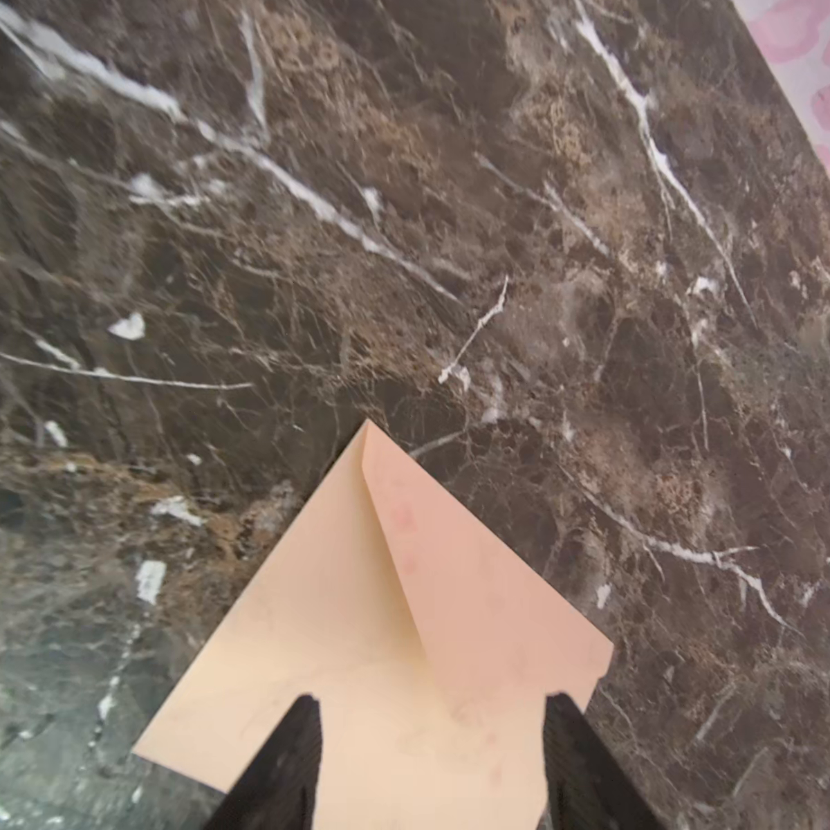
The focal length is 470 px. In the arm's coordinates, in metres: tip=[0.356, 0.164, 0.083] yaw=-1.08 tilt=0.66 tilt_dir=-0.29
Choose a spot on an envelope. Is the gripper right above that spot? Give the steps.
Envelope: at (391, 615)
Where the gripper would land: (325, 572)
Error right in the image: about 0.024 m
Error up in the image: about -0.019 m
Image right, in the arm's axes = (cos(yaw), sin(yaw)) = (cos(-1.08), sin(-1.08)) = (0.471, -0.882)
Image up, in the arm's axes = (-sin(yaw), cos(yaw)) = (0.882, 0.471)
Move = error right * image right + error up * image up = 0.024 * (0.471, -0.882) + (-0.019) * (0.882, 0.471) = (-0.005, -0.030) m
Target = tip + move = (0.356, 0.164) + (-0.005, -0.030) = (0.351, 0.134) m
Length of the move = sqrt((-0.005)^2 + (-0.030)^2) = 0.030 m
Lined up (within 0.02 m)? 0.030 >= 0.02, so no
